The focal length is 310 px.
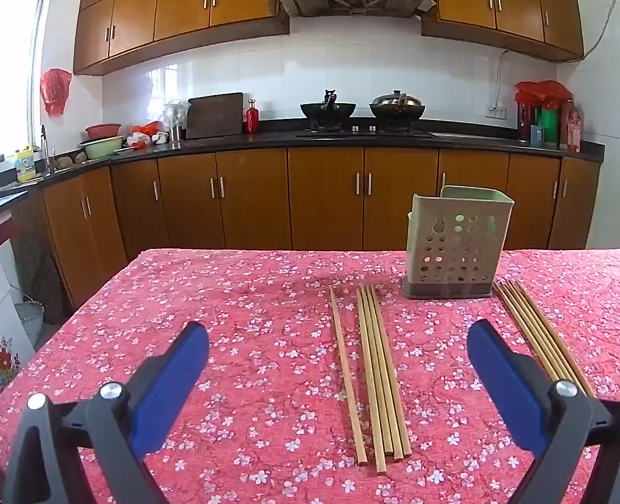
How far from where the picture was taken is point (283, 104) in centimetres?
192.6

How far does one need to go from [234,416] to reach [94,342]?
0.732 ft

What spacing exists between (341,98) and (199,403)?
2006 millimetres

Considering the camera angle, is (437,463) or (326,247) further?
(326,247)

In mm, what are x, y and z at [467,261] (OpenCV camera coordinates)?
(207, 15, 377)

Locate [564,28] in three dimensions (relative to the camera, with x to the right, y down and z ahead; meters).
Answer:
(1.620, -1.458, 1.108)

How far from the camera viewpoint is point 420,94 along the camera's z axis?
1797 mm

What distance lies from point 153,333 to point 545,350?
0.47 meters

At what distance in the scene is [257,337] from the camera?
34.7 cm

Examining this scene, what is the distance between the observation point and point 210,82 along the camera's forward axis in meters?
1.91

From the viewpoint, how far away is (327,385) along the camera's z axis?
0.28 metres

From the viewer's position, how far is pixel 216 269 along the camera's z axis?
504 millimetres

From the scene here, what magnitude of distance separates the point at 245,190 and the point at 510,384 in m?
1.62

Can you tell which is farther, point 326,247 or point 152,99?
point 152,99

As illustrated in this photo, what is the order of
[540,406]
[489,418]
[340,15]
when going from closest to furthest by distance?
[540,406]
[489,418]
[340,15]

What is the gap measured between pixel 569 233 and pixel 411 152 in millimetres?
1206

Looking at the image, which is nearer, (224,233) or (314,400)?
(314,400)

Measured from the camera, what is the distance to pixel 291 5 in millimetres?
1447

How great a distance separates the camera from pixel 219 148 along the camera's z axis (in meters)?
1.53

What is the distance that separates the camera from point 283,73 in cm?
184.6

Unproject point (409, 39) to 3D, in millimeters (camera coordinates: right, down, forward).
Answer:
(635, -1413, 1653)

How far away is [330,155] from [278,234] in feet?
1.66

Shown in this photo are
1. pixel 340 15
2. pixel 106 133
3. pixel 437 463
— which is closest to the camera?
pixel 437 463
